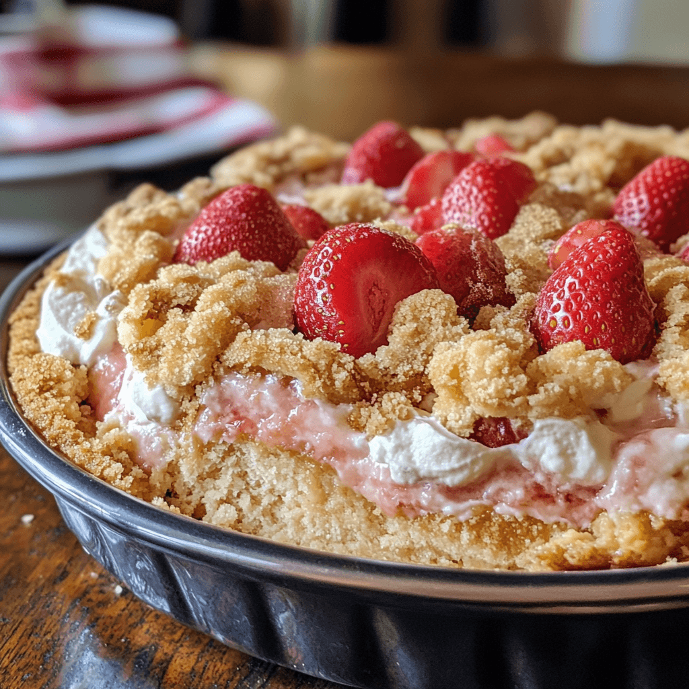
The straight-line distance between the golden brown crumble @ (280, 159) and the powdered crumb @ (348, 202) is 5 cm.
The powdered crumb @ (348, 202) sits 34 cm from the camera.
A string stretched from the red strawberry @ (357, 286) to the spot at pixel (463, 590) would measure 7 cm.
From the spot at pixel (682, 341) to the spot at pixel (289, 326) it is 8 cm.
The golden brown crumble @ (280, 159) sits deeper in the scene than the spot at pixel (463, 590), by 16 cm.
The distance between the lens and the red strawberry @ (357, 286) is 26 cm.
